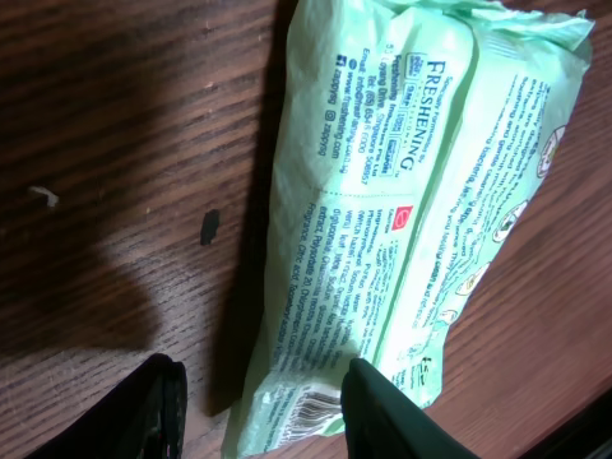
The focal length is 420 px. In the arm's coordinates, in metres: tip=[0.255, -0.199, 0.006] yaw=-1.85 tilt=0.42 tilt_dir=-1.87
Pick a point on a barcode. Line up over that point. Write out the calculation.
Barcode: at (316, 409)
Where the gripper would land: (255, 377)
Offset right in the picture ≈ 0.015 m
Offset up in the picture ≈ -0.013 m
Picture right, in the arm's axes = (cos(yaw), sin(yaw)) = (cos(-1.85), sin(-1.85)) = (-0.276, -0.961)
Picture up, in the arm's axes = (-sin(yaw), cos(yaw)) = (0.961, -0.276)
Move = offset right × picture right + offset up × picture up = 0.015 × (-0.276, -0.961) + (-0.013) × (0.961, -0.276) = (-0.017, -0.011) m
New position = tip + move = (0.255, -0.199) + (-0.017, -0.011) = (0.238, -0.210) m
Length of the move = √((-0.017)² + (-0.011)²) = 0.02025 m
Lined up before the move (within 0.02 m)? 0.02025 ≥ 0.02, so no
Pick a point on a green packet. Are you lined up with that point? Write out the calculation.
Green packet: at (432, 82)
Where the gripper would land: (255, 377)
Offset right in the picture ≈ 0.032 m
Offset up in the picture ≈ 0.064 m
Picture right, in the arm's axes = (cos(yaw), sin(yaw)) = (cos(-1.85), sin(-1.85)) = (-0.276, -0.961)
Picture up, in the arm's axes = (-sin(yaw), cos(yaw)) = (0.961, -0.276)
Move = offset right × picture right + offset up × picture up = 0.032 × (-0.276, -0.961) + 0.064 × (0.961, -0.276) = (0.053, -0.048) m
New position = tip + move = (0.255, -0.199) + (0.053, -0.048) = (0.308, -0.247) m
Length of the move = √(0.053² + (-0.048)²) = 0.072 m
Lined up (within 0.02 m)? 0.072 ≥ 0.02, so no
